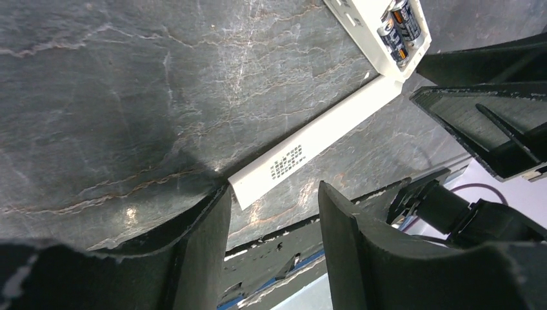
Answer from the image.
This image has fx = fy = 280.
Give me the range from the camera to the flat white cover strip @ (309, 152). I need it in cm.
17.6 cm.

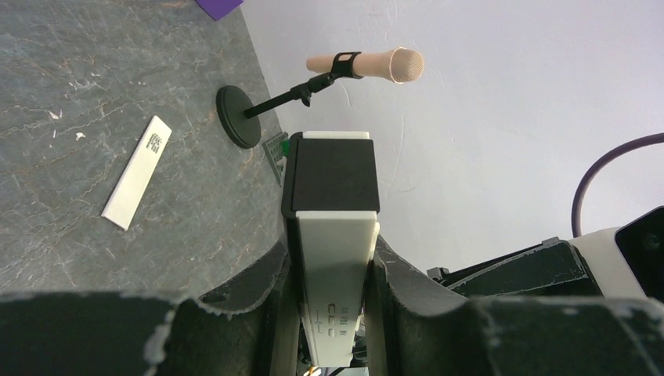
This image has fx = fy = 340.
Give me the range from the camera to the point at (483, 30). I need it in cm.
70.4 cm.

